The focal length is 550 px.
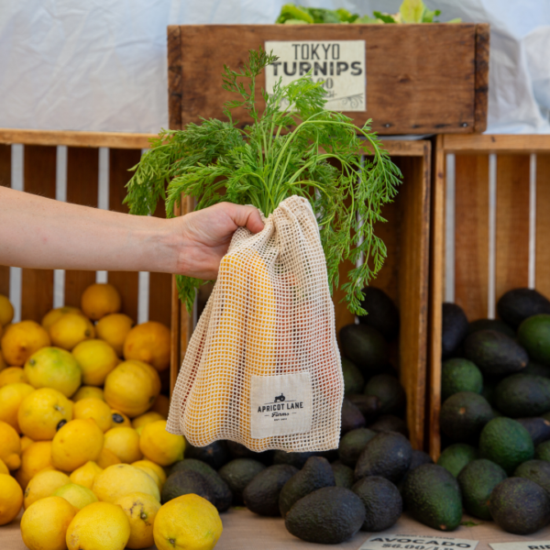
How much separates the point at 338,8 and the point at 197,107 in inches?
24.0

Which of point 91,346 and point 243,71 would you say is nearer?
point 243,71

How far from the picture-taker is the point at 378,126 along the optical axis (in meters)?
1.29

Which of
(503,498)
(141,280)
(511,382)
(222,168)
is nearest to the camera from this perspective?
(222,168)

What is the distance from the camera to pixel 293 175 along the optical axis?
0.91 metres

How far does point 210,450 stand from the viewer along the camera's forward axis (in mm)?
1298

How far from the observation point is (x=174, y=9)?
1582 millimetres

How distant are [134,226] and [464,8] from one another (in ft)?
3.95

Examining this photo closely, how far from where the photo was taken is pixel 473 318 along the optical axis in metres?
1.81

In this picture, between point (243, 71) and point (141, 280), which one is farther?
point (141, 280)

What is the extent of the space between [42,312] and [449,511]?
1.32 m

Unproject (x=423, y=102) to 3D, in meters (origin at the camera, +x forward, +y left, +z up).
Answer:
(1.29, -0.35, 0.40)

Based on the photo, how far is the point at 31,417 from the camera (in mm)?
1251

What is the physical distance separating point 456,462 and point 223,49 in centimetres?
110

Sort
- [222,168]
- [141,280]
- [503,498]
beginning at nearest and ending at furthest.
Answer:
[222,168]
[503,498]
[141,280]

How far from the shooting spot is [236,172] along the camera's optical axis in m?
0.88

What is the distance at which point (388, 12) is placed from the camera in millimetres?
1677

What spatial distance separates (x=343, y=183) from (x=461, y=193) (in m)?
1.02

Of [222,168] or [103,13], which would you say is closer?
[222,168]

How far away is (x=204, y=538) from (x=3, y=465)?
500 millimetres

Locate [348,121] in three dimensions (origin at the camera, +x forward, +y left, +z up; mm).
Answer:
(1043, -140, 291)

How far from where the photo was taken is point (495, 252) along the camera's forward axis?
180 cm

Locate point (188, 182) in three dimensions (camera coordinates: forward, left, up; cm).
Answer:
(90, 14, 15)
